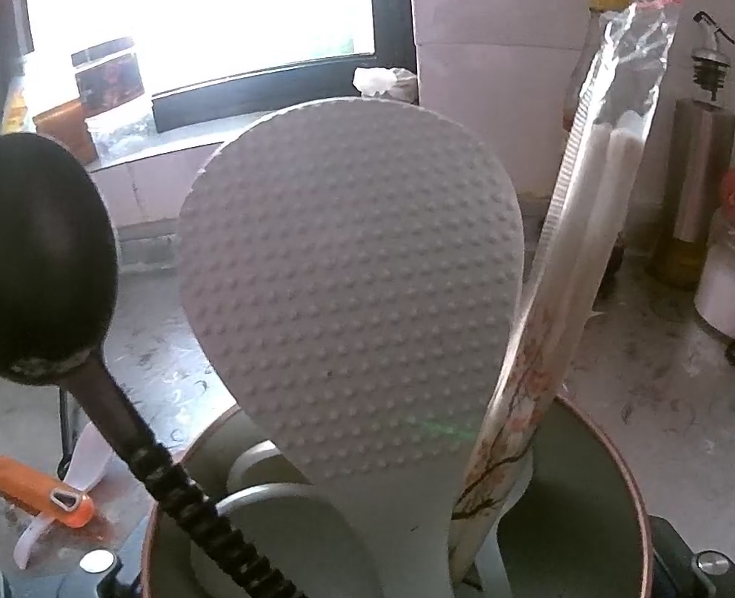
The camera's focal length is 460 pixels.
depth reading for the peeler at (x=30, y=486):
0.21 meters
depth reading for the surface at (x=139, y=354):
0.35 meters
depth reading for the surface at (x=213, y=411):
0.29 meters
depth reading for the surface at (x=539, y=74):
0.34 meters
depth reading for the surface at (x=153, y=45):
0.50 meters
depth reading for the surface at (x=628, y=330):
0.31 meters
